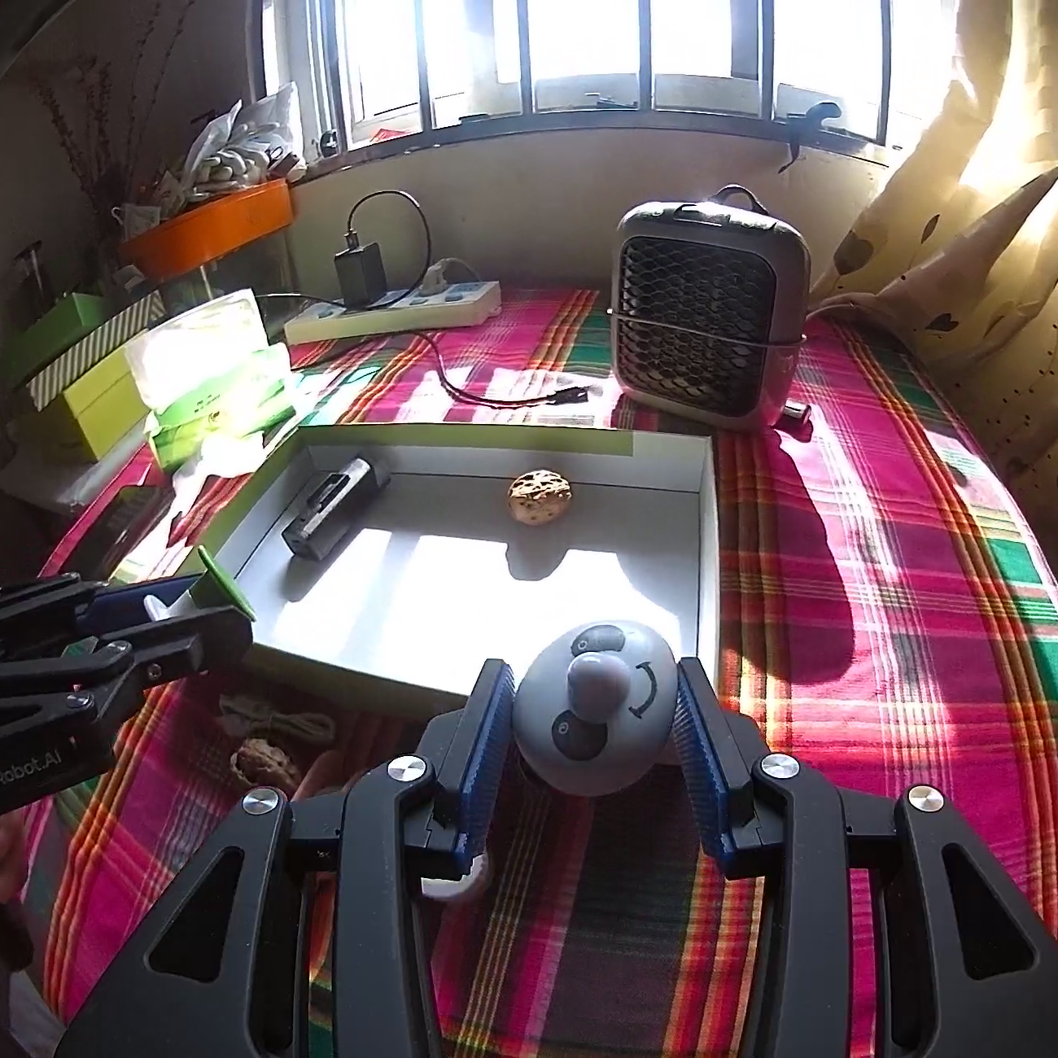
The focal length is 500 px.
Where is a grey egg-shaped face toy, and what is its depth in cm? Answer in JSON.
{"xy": [596, 699], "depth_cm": 9.9}
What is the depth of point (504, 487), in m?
0.261
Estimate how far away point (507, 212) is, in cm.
51.2
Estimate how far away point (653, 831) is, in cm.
14.4
